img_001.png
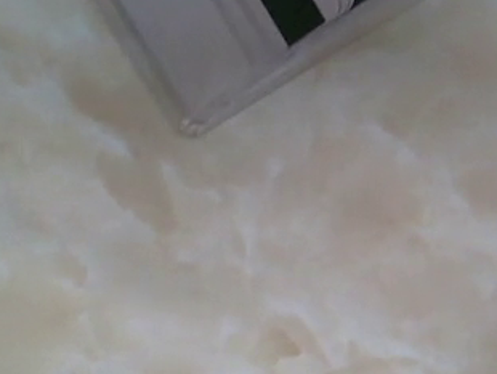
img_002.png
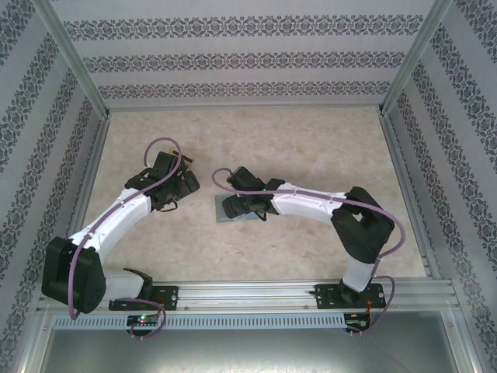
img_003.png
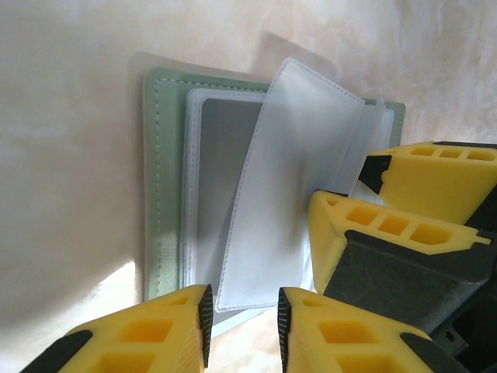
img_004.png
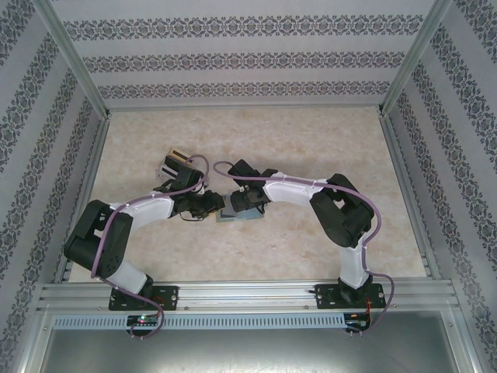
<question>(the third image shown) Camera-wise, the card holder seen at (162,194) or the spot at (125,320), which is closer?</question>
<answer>spot at (125,320)</answer>
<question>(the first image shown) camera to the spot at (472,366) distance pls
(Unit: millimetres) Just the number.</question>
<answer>209</answer>
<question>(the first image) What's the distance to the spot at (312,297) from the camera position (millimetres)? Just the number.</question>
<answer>199</answer>
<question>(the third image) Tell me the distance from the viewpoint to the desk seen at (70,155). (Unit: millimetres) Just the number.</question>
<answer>83</answer>
